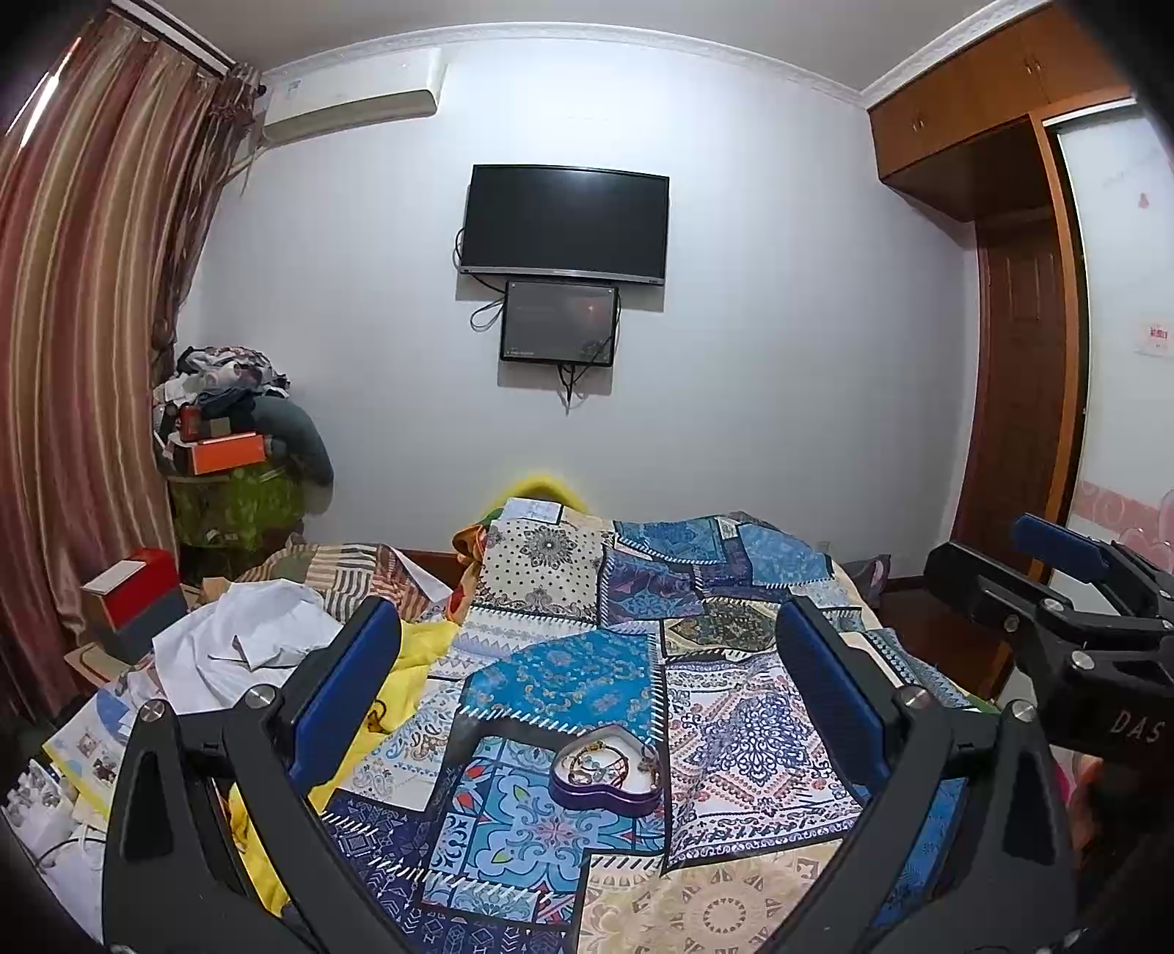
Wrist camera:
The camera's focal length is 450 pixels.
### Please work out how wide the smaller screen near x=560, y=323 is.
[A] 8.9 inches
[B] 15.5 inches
[B] 15.5 inches

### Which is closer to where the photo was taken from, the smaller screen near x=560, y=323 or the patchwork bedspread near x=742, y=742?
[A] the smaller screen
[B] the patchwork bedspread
[B] the patchwork bedspread

